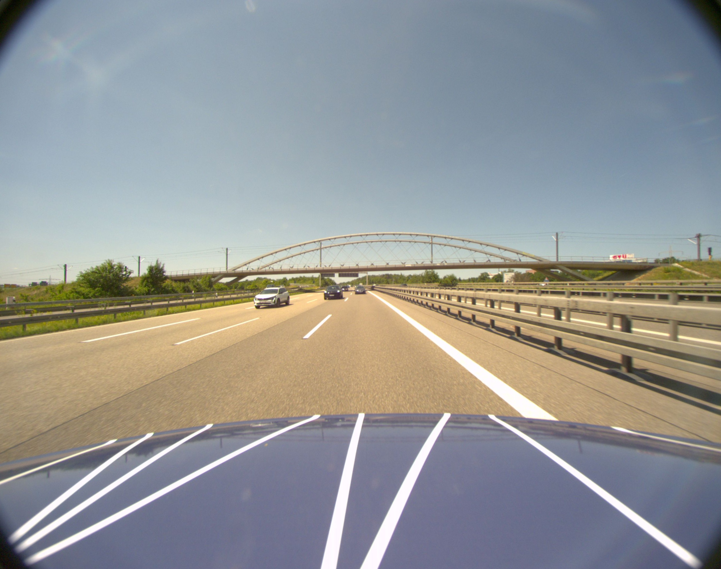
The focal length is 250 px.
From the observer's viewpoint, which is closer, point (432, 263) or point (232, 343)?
point (232, 343)

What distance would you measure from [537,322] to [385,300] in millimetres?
14732

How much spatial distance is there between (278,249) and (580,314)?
68.3 metres

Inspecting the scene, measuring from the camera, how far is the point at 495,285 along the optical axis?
43.2 meters

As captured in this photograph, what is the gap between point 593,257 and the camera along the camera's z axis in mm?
55434

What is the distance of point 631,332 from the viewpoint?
7789mm

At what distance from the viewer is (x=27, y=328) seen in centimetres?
1095

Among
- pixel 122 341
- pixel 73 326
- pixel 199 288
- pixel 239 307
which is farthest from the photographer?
pixel 199 288

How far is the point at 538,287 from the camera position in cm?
3365

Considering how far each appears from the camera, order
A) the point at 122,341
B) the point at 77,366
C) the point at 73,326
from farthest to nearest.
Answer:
the point at 73,326, the point at 122,341, the point at 77,366

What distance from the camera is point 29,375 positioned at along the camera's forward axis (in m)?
5.48

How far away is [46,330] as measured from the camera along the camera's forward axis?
11.0m

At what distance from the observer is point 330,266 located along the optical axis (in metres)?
64.8

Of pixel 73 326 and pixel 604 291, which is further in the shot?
pixel 604 291

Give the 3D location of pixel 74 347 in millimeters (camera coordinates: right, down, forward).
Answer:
(-9358, 1971, 8248)

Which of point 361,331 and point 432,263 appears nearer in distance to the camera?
point 361,331

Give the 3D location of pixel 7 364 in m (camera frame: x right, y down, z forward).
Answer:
(-9.12, 1.98, 6.52)

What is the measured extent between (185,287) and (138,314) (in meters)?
35.9

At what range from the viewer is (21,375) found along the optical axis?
18.1 feet

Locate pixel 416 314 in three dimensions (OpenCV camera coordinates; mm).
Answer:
(2768, 1397, 12849)

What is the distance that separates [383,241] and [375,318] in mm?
62560

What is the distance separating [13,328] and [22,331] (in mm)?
676

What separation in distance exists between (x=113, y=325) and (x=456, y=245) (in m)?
68.8
